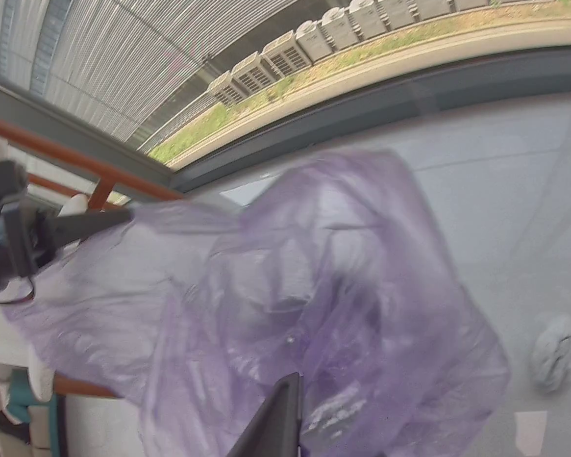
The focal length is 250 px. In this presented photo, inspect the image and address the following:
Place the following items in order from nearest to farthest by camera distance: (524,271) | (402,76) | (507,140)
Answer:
1. (524,271)
2. (507,140)
3. (402,76)

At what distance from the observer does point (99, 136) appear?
808mm

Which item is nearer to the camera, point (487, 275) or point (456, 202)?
point (487, 275)

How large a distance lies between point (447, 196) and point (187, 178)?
0.864m

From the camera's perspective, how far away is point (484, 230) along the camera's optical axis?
0.338 meters

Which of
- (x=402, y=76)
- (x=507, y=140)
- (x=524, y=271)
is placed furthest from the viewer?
(x=402, y=76)

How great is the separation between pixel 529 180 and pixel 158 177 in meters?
1.145

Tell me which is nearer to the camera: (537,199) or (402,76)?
(537,199)

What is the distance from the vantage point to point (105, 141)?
0.826m

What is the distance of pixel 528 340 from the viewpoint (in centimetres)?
24.3

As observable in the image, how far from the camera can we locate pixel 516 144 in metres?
0.337

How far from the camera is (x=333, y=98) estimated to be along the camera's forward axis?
0.598m

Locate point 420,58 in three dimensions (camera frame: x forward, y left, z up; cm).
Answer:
(45.1, -28.2, 37.4)

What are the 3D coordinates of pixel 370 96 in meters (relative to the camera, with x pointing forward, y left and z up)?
(0.522, -0.185, 0.300)

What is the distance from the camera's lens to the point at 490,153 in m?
0.365

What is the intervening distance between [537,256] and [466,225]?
0.126 m

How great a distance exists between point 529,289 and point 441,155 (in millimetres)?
282

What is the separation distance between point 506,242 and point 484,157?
16.4 cm

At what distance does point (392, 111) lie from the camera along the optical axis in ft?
1.604

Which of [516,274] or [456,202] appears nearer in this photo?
[516,274]

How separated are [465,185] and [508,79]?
234mm

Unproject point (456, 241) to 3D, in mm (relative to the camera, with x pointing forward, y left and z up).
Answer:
(362, -277, -19)

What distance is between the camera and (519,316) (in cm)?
26.3
